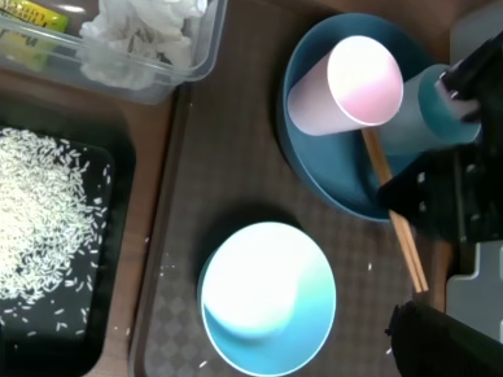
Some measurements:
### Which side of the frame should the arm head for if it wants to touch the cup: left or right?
right

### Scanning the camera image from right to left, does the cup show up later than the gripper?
no

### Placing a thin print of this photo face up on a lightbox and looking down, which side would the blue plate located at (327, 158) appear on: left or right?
right

